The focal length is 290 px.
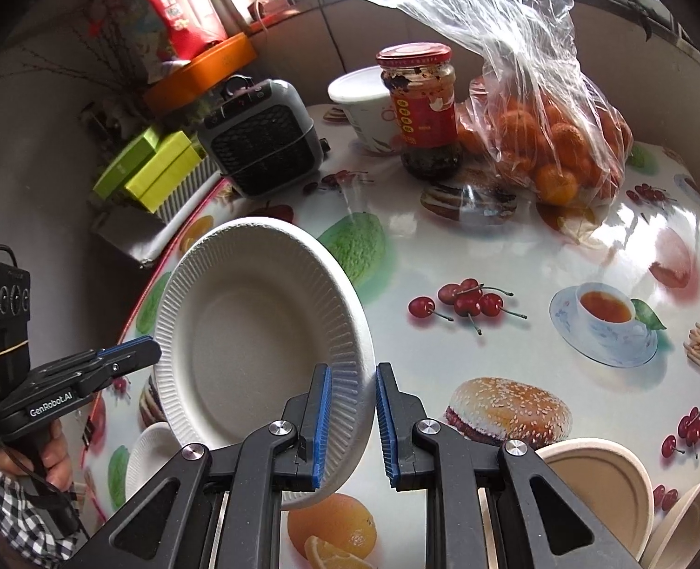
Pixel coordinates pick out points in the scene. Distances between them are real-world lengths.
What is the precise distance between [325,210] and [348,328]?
198 mm

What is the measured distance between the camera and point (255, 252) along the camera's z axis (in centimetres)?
16.7

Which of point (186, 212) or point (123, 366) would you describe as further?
point (186, 212)

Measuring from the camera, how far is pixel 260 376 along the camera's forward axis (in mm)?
151

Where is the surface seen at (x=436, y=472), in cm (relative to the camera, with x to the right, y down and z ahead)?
(2.3, 4.8, 6.0)

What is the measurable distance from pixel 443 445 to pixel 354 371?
57 mm

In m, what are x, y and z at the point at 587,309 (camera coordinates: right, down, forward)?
(0.179, 0.016, 0.161)

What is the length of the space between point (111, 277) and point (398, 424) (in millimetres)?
1231

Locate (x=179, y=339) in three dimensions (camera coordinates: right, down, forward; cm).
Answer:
(-12.1, 3.8, 17.5)

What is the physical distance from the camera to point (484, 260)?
0.689ft

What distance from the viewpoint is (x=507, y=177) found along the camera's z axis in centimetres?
21.9

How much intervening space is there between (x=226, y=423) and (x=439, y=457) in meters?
0.14

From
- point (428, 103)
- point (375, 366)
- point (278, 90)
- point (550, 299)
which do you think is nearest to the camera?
point (375, 366)

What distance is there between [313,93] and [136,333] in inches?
22.76

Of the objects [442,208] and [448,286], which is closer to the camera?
[448,286]

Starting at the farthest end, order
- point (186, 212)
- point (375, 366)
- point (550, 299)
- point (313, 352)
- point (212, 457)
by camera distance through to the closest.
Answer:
point (186, 212), point (550, 299), point (313, 352), point (375, 366), point (212, 457)

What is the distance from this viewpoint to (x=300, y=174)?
320mm

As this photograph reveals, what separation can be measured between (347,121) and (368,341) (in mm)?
397

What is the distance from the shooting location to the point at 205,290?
0.18 metres

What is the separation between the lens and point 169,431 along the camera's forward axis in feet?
0.60

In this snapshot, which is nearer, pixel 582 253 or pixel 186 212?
pixel 582 253

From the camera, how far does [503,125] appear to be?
21.4cm

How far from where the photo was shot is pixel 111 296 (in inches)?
33.86
